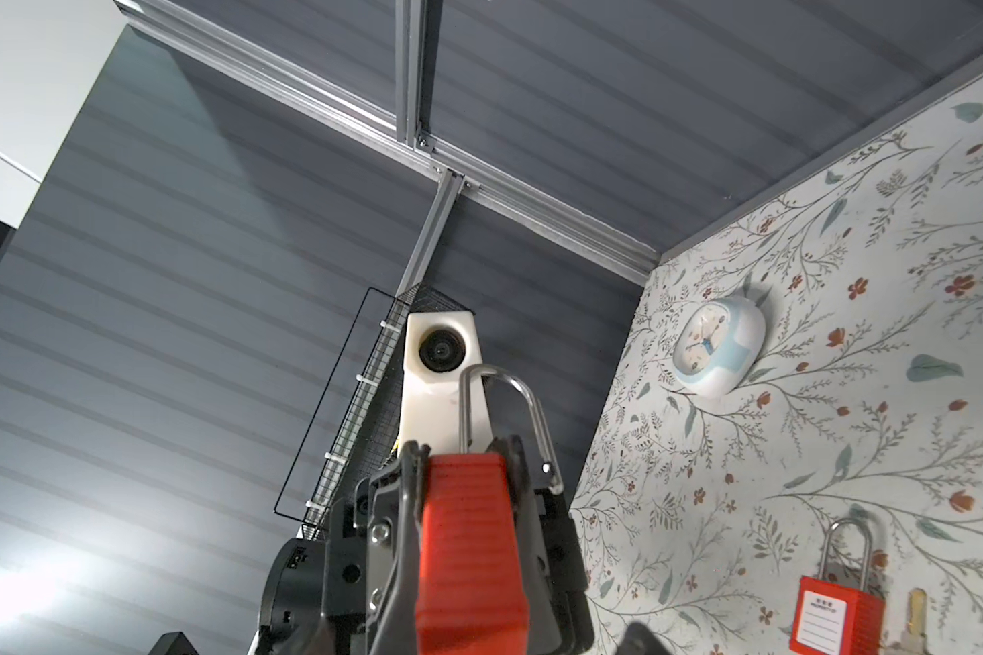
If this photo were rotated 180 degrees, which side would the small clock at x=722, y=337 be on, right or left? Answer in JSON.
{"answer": "left"}
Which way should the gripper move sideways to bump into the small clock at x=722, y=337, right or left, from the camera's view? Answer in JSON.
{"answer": "right"}
